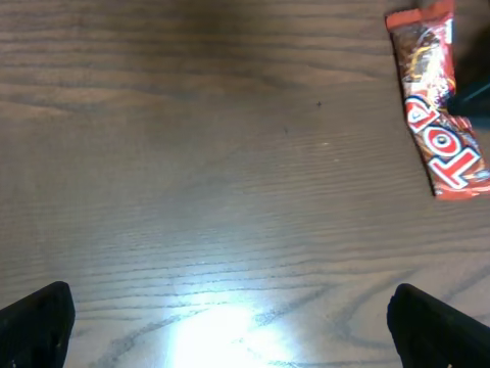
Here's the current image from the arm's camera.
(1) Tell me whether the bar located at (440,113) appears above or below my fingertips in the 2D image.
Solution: above
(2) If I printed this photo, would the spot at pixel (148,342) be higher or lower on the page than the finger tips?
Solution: lower
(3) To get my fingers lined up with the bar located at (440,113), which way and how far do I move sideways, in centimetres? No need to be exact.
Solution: 19 right
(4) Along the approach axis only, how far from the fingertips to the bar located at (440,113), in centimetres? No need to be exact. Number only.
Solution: 23
